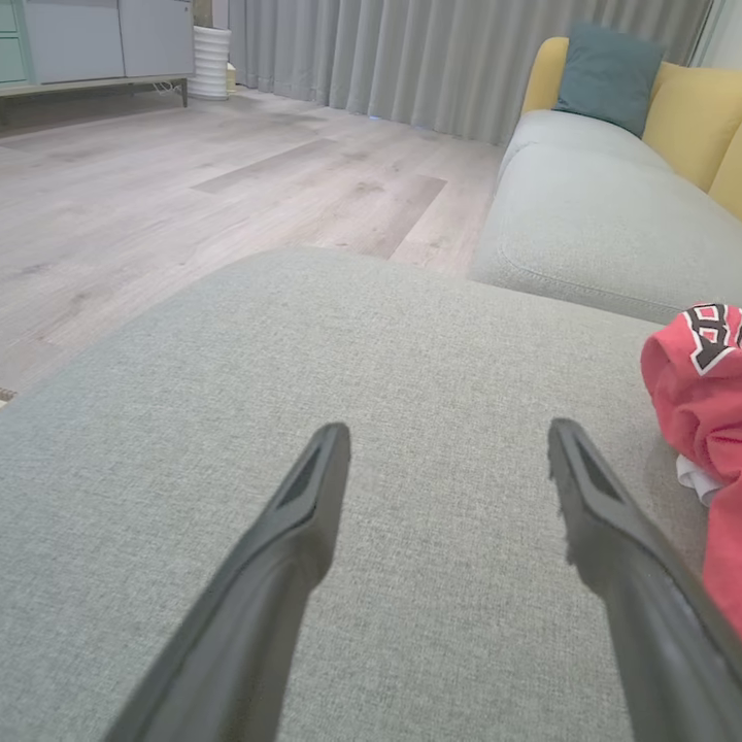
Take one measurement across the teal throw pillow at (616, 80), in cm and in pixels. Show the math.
Real size ≈ 42.6 cm
Edges: (564, 66), (650, 89)
Size in pixels = √((650 − 564)² + (89 − 66)²) = 89 px
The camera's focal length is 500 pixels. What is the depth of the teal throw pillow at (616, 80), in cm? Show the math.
Depth = focal length × real size ÷ size in pixels = 500 × 42.6 ÷ 89 = 239.3 cm
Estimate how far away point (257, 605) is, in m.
0.065
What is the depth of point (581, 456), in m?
0.093
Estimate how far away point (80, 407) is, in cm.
26.9
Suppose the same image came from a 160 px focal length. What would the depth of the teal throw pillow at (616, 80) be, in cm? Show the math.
Depth = focal length × real size ÷ size in pixels = 160 × 42.6 ÷ 89 = 76.6 cm
